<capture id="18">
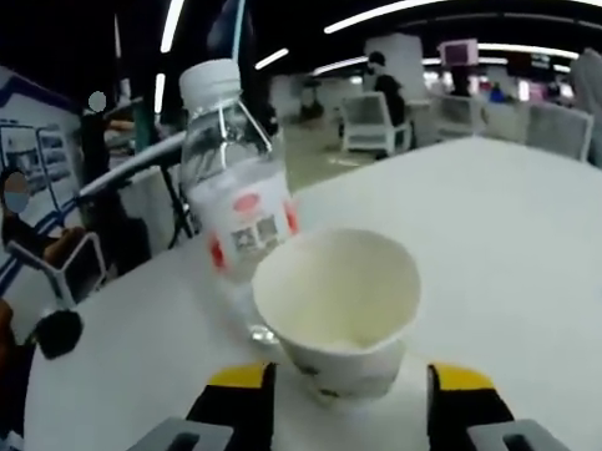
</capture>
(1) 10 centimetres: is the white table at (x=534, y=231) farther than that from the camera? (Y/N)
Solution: Y
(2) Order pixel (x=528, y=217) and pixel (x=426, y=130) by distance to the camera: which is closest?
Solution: Pixel (x=528, y=217)
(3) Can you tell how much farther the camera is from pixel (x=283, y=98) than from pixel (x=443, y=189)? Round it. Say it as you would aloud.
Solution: Four hundred eighty centimetres
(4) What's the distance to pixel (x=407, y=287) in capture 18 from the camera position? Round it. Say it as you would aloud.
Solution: Nine centimetres
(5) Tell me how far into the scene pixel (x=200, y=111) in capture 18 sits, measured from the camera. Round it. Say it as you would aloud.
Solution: Twelve centimetres
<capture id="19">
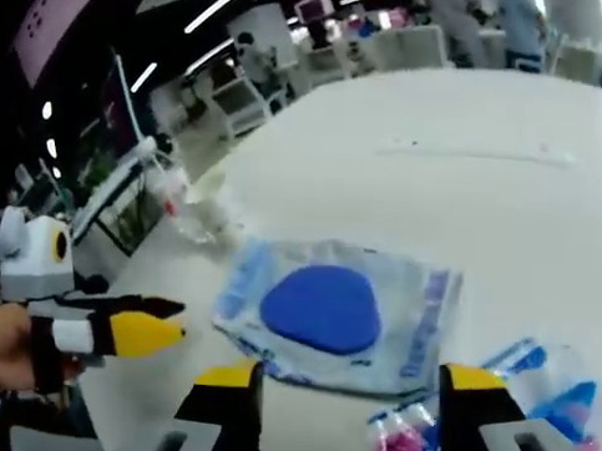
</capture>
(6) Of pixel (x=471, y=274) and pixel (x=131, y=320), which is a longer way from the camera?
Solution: Pixel (x=471, y=274)
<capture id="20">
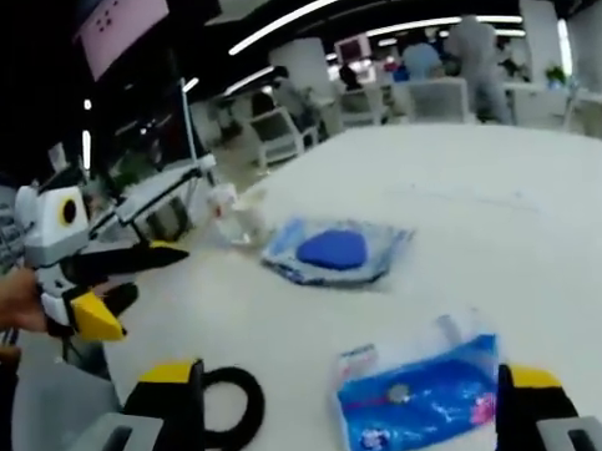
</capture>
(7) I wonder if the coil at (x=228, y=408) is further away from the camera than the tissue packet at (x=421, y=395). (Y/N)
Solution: Y
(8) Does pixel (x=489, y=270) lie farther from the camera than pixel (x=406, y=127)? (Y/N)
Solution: N
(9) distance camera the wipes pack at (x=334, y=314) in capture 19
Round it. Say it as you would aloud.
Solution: Nineteen centimetres
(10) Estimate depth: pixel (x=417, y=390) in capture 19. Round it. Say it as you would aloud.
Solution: Twelve centimetres
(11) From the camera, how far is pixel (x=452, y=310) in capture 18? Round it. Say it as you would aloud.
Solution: Sixteen centimetres
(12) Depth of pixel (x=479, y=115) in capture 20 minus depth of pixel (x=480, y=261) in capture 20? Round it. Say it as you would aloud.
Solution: One hundred sixty-six centimetres
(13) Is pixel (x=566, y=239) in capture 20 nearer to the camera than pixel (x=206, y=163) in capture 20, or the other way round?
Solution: Pixel (x=566, y=239) in capture 20
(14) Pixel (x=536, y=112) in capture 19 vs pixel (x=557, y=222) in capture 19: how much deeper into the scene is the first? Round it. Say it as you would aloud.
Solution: Fifteen centimetres
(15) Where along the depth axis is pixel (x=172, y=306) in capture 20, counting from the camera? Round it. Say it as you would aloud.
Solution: Forty-one centimetres
